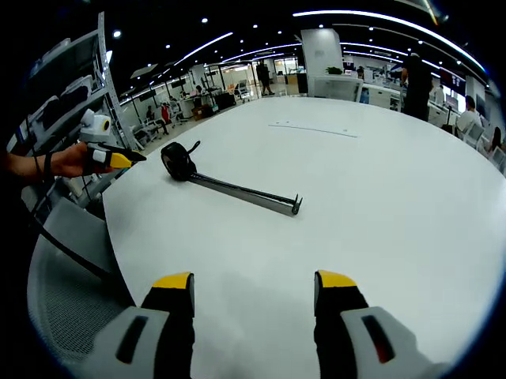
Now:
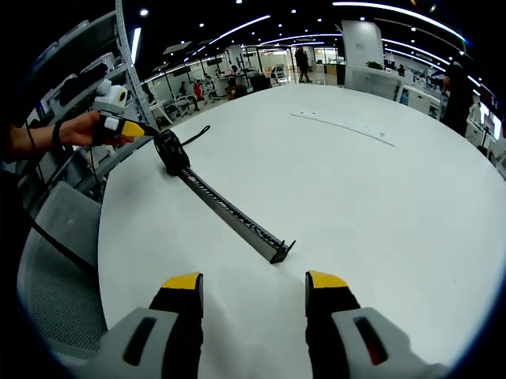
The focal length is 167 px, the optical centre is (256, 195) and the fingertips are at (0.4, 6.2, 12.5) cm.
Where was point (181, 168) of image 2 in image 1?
[190, 174]
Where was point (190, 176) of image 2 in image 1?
[201, 179]
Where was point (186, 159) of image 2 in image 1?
[193, 166]
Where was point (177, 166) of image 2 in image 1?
[185, 172]
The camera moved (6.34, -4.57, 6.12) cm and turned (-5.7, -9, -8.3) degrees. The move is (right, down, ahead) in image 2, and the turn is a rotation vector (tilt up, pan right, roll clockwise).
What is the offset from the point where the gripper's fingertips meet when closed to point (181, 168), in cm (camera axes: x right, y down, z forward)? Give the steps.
Same point in image 1: (190, 174)
Lens distortion: small
Without the rotation = (190, 174) rotated by (5.7, 9, 8.3) degrees = (222, 151)
Shift in x = 222 - 181 = 41 px
Pixels from centre = 222 - 256 = -34 px
Depth = (focal length * move right - pixels from centre * move ahead) / shift = (167 * 6.34 - (-34) * 6.12) / 41 = (1058.78 - (-208.08)) / 41 = 1266.86 / 41 = 30.9 cm
Right of the camera: about -15.0 cm
Down from the camera: about -5.4 cm
Offset = (right, down, depth) - fingertips = (-15.0, -5.4, 30.9) - (0.4, 6.2, 12.5) = (-15.4, -11.6, 18.4) cm
Between the fingers? no
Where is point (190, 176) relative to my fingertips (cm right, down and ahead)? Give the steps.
Same point in image 1: (201, 179)
Lens distortion: small
Without the rotation = (201, 179) rotated by (5.7, 9, 8.3) degrees = (232, 157)
Shift in x = 232 - 190 = 42 px
Pixels from centre = 232 - 256 = -24 px
Depth = (focal length * move right - pixels from centre * move ahead) / shift = (167 * 6.34 - (-24) * 6.12) / 42 = (1058.78 - (-146.88)) / 42 = 1205.66 / 42 = 28.7 cm
Right of the camera: about -11.9 cm
Down from the camera: about -3.5 cm
Offset = (right, down, depth) - fingertips = (-11.9, -3.5, 28.7) - (0.4, 6.2, 12.5) = (-12.3, -9.7, 16.2) cm
Between the fingers? no
